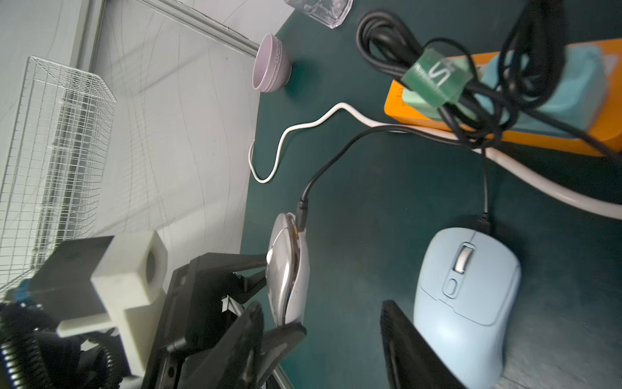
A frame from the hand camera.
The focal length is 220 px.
> the light blue mouse located at (464, 297) or point (249, 63) nearer to camera
The light blue mouse located at (464, 297).
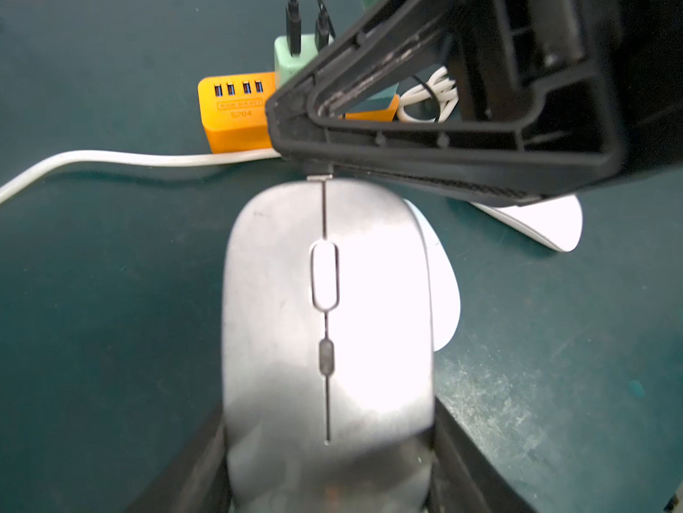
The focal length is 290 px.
> point (413, 273) or the orange charger located at (232, 110) nearer to camera
Point (413, 273).
